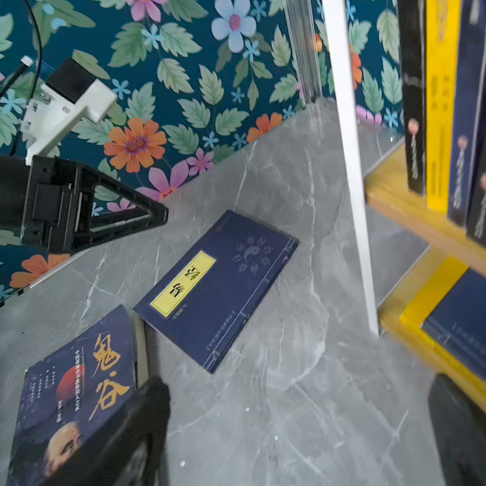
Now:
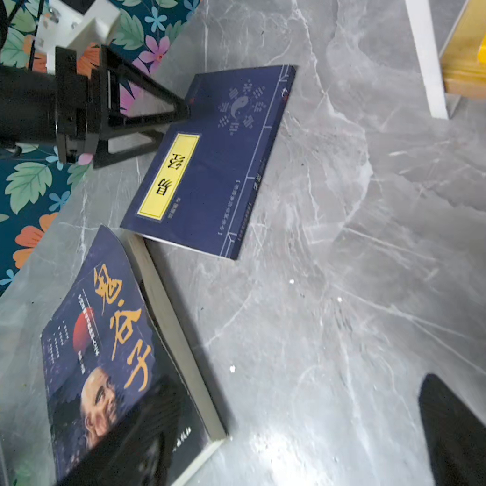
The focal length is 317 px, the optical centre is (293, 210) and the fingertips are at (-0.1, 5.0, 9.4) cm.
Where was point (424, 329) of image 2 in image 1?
[323, 483]
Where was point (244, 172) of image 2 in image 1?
[239, 308]
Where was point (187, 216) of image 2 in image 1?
[187, 322]
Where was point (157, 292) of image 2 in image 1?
[143, 376]
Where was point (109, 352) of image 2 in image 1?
[88, 412]
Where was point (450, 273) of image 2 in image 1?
[350, 448]
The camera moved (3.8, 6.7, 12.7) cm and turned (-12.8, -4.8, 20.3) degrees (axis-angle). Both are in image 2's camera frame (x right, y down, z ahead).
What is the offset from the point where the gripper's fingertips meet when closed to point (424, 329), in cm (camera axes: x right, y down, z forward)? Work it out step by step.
In image 1: (323, 483)
Lens distortion: small, but non-square pixels can throw off triangulation
Estimated depth ~ 18.5 cm
Right of the camera ~ 7.6 cm
Down from the camera ~ 6.5 cm
From the fingertips = (right, down, depth) - fingertips = (7.6, 6.5, 18.5) - (-0.1, 5.0, 9.4) = (7.7, 1.5, 9.1) cm
Between the fingers? no
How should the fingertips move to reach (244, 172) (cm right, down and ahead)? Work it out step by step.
In image 1: (239, 308)
Lens distortion: small, but non-square pixels can throw off triangulation
Estimated depth ~ 28.6 cm
Right of the camera ~ -4.4 cm
Down from the camera ~ -3.2 cm
From the fingertips = (right, down, depth) - fingertips = (-4.4, -3.2, 28.6) - (-0.1, 5.0, 9.4) = (-4.3, -8.2, 19.2) cm
Between the fingers? no
